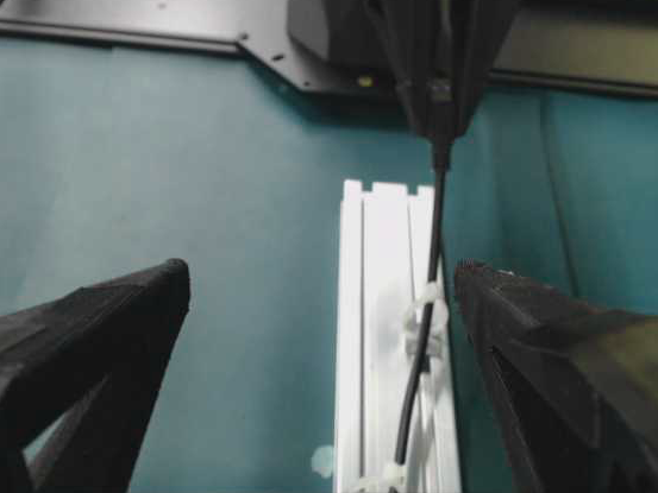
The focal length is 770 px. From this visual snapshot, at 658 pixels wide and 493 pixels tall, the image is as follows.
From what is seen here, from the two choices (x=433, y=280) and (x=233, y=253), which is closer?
(x=433, y=280)

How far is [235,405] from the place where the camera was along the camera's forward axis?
0.419 m

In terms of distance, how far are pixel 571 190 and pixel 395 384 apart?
22.5 cm

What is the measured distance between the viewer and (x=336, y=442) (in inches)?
15.94

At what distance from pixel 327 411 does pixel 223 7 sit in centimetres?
42.2

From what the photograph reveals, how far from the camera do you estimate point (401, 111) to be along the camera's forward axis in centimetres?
60.6

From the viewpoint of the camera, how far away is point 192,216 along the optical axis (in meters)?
0.512

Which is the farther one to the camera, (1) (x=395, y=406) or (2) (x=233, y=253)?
(2) (x=233, y=253)

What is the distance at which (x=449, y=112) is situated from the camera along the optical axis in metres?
0.385

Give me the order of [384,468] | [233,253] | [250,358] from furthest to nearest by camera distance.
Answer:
[233,253], [250,358], [384,468]

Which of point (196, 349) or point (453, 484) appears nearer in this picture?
point (453, 484)

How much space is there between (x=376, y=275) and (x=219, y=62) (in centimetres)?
25.6

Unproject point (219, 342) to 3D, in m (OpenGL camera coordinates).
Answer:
(-0.063, -0.056, -0.446)

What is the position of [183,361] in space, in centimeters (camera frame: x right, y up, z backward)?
(-8.2, -6.5, -43.6)

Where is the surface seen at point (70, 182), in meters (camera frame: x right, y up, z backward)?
(-0.175, 0.044, -0.526)

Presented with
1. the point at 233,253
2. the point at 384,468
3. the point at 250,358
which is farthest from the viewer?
the point at 233,253

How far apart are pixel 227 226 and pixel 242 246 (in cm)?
2.0

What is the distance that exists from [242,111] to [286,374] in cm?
23.9

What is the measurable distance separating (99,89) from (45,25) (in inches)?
3.75

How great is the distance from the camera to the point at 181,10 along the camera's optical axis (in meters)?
0.688

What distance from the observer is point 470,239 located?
1.697 feet

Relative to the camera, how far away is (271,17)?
25.81 inches

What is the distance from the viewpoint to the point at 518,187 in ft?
1.827
